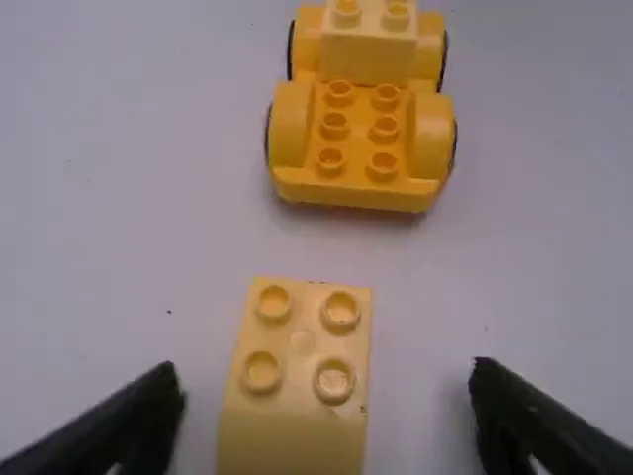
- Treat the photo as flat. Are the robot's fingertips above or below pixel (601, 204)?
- below
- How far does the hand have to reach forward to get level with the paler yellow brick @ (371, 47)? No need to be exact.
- 7 cm
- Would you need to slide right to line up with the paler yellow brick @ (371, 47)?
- yep
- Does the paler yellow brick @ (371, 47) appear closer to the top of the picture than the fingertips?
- yep
